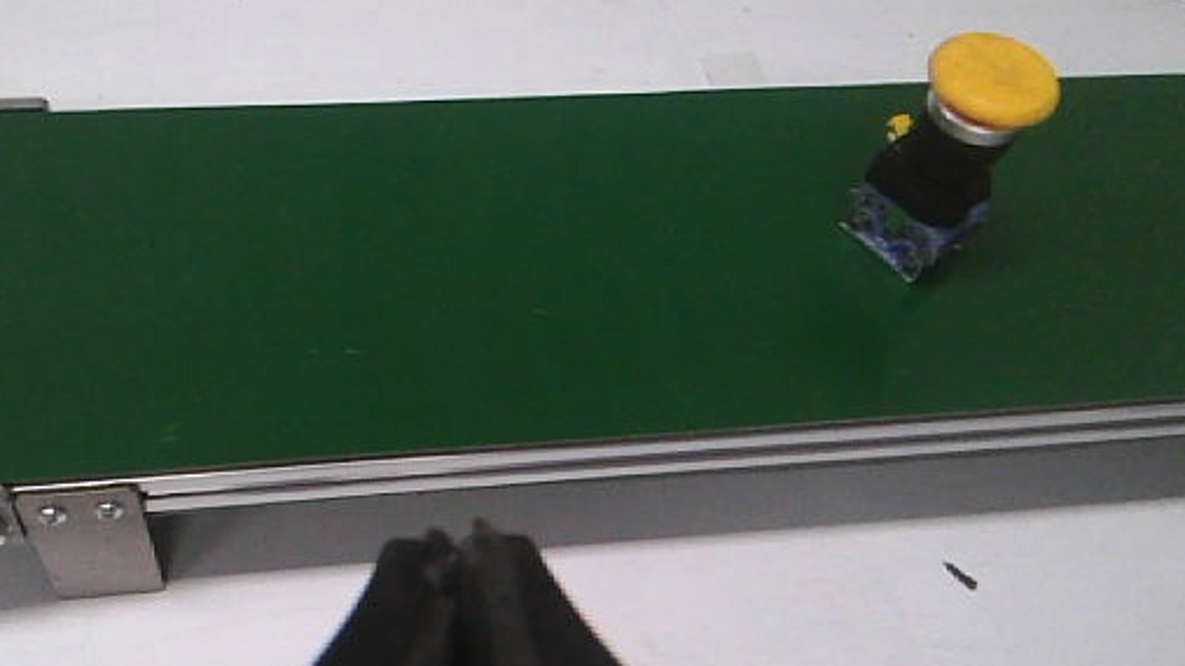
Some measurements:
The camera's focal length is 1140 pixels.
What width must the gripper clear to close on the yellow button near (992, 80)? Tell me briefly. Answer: Somewhere near 3.5 centimetres.
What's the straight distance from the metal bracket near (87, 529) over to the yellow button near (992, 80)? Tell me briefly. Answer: Just about 29.2 centimetres.
